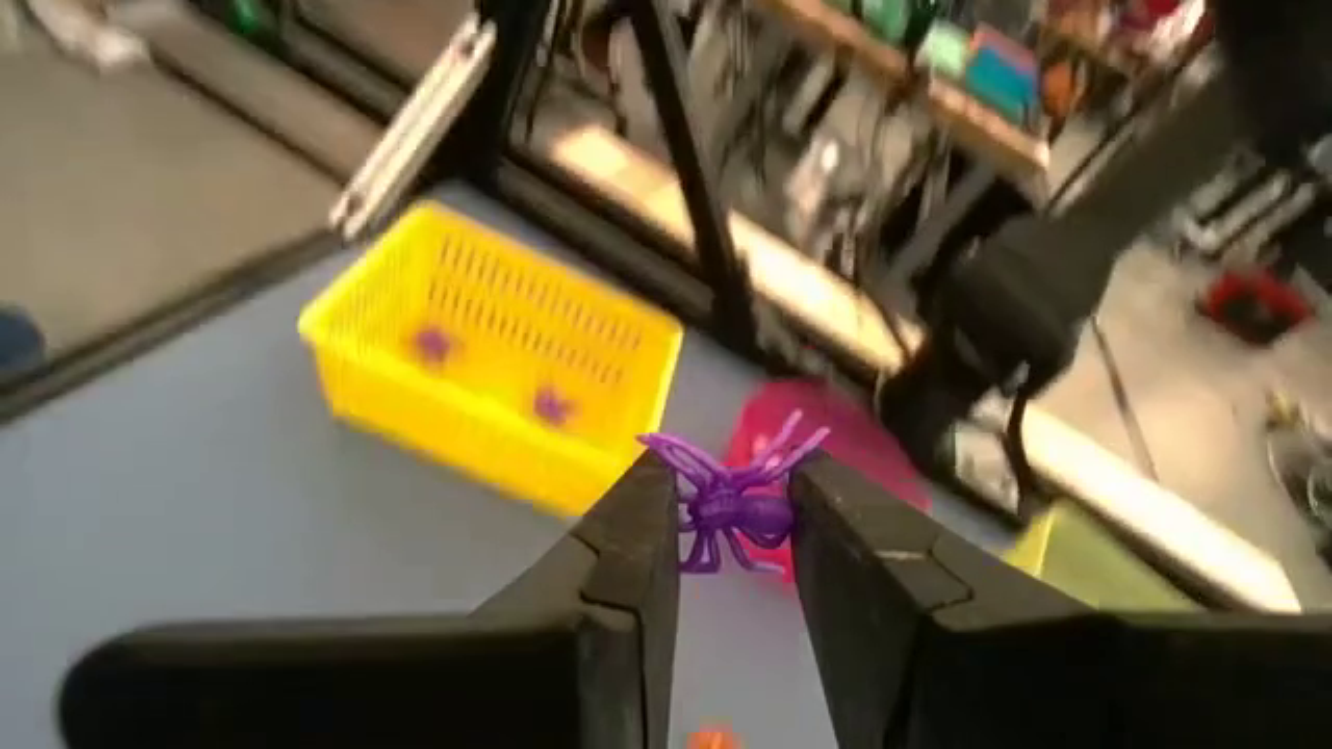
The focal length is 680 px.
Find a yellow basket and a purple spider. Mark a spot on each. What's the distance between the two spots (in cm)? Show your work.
Yellow basket: at (492, 360), depth: about 36.3 cm
Purple spider: at (729, 508), depth: about 9.9 cm
Gap in the image plane: about 10.5 cm
Depth gap = 36.3 - 9.9 = 26.4 cm
Straight-line distance = sqrt(gap in the image plane^2 + depth gap^2) = sqrt(10.5^2 + 26.4^2) = 28.4 cm
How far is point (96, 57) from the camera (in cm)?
141.2
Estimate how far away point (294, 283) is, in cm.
34.8
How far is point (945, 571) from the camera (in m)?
0.066
